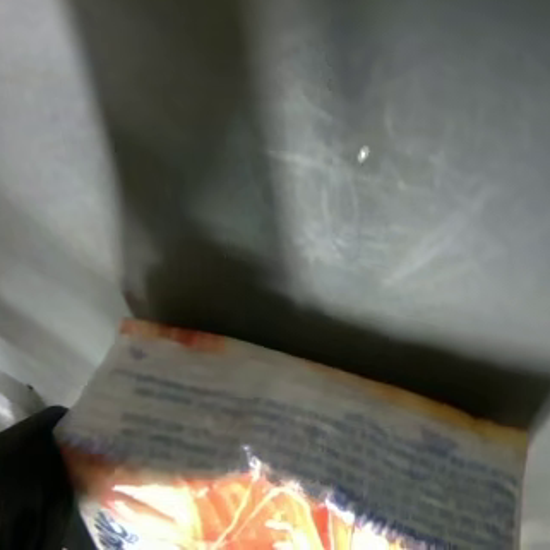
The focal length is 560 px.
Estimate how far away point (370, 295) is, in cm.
8.7
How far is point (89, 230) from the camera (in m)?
0.093
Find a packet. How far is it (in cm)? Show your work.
Location: (237, 448)
Edge pixels: (57, 435), (526, 435)
Span in the image = 526 - 57 = 469 px
Physical span ≈ 7.4 cm
Depth = focal length × physical span / span in the image = 560 × 7.4 / 469 = 8.8 cm
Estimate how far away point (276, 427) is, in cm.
8.5
